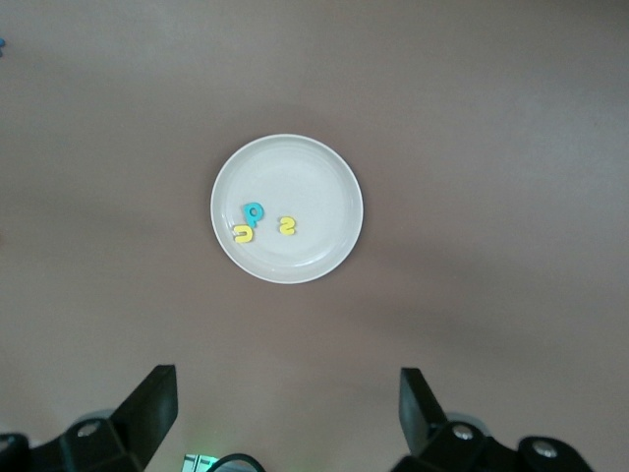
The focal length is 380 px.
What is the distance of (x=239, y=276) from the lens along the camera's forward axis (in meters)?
0.551

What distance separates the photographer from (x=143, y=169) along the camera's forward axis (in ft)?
1.674

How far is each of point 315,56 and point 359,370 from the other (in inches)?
17.77

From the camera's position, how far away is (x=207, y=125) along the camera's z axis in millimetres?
493

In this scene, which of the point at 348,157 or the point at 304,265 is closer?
the point at 348,157

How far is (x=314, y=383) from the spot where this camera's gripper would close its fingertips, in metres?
0.467

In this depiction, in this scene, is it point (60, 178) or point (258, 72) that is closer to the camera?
point (258, 72)

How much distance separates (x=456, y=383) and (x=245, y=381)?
33.2 cm

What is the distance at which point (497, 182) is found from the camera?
508 millimetres

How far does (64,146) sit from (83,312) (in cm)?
24.6

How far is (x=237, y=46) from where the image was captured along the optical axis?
466mm

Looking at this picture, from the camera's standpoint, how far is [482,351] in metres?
0.577

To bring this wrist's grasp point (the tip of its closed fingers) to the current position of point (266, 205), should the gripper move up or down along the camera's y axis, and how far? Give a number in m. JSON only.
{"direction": "up", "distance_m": 0.104}

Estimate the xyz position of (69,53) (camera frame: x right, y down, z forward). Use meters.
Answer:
(-0.310, -0.230, 0.471)

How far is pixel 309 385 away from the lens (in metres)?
0.600

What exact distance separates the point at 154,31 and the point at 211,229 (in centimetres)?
25.7

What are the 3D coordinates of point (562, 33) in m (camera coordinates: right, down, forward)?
(0.298, -0.247, 0.457)

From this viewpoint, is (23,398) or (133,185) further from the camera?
(23,398)

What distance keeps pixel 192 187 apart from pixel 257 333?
0.236 m

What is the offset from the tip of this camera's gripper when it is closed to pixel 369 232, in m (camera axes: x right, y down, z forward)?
(0.083, -0.067, 0.365)

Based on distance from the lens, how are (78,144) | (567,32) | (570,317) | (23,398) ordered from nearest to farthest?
(567,32)
(78,144)
(570,317)
(23,398)

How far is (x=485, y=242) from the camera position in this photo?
1.740 feet

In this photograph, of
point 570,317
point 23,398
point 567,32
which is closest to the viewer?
point 567,32

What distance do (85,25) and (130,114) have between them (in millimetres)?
113

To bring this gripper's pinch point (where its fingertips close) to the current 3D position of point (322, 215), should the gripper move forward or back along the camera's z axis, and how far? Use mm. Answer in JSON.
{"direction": "forward", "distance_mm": 356}

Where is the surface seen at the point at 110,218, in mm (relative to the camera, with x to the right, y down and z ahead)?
(-289, -26, 530)

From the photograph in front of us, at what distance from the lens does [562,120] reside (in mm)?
485
